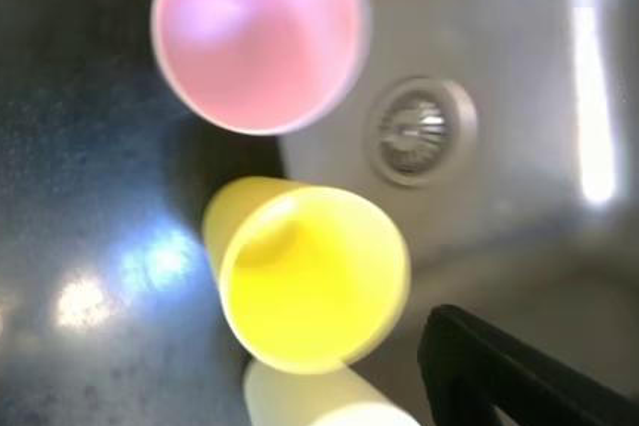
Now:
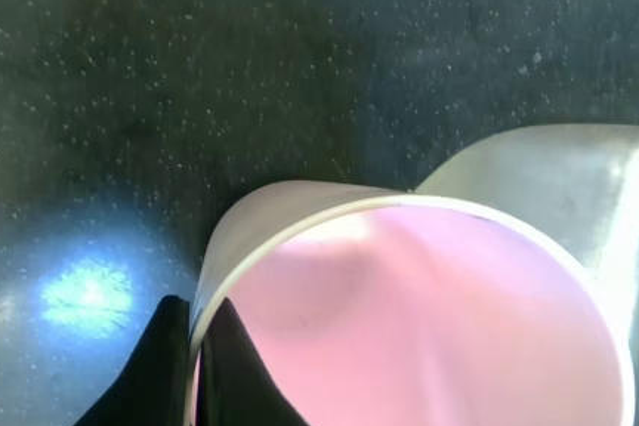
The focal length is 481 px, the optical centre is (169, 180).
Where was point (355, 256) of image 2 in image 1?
[249, 30]
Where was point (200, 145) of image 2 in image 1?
out of view
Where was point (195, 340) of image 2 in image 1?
on the gripper
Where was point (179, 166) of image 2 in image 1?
[114, 1]
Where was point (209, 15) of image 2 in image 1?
out of view
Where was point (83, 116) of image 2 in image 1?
out of view
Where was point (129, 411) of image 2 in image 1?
on the gripper
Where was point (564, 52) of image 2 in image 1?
out of view
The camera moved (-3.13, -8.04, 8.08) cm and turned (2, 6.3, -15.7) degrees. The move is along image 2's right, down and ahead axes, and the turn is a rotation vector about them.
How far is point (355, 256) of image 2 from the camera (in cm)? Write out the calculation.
Match in image 1: (249, 30)
Lens distortion: small
Corrected for the turn = (249, 30) rotated by (-2, -6.3, 15.7) degrees = (230, 70)
Parallax in y = 70 − 256 = -186 px
Pixels from centre = 70 − 180 = -110 px
Depth = (focal length × move down − pixels from centre × move ahead) ÷ parallax = (481 × (-8.04) − (-110) × 8.08) ÷ (-186) = (-3867.24 − (-888.8)) ÷ (-186) = -2978.44 ÷ (-186) = 16.0 cm
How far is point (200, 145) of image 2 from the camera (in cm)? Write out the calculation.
Match in image 1: out of view, so can't triangulate
Depth by eye ≈ 14.8 cm
